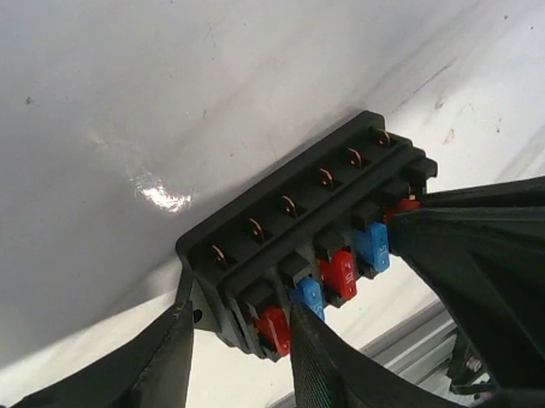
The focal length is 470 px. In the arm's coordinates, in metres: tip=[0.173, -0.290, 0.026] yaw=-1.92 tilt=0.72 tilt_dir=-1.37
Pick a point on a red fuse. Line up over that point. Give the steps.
Red fuse: pixel (338, 272)
Going straight down, the gripper lands at: (220, 306)
Error right in the picture ≈ 0.034 m
Error up in the picture ≈ 0.008 m
Picture right, in the arm's axes = (cos(yaw), sin(yaw)) = (cos(-1.92), sin(-1.92)) = (-0.342, -0.940)
Picture up, in the arm's axes = (-sin(yaw), cos(yaw)) = (0.940, -0.342)
Move = error right × picture right + error up × picture up = 0.034 × (-0.342, -0.940) + 0.008 × (0.940, -0.342) = (-0.004, -0.035) m
Target = tip + move = (0.173, -0.290) + (-0.004, -0.035) = (0.169, -0.325) m
Distance to move = √((-0.004)² + (-0.035)²) = 0.035 m
Already lined up (within 0.02 m)? 0.035 ≥ 0.02, so no
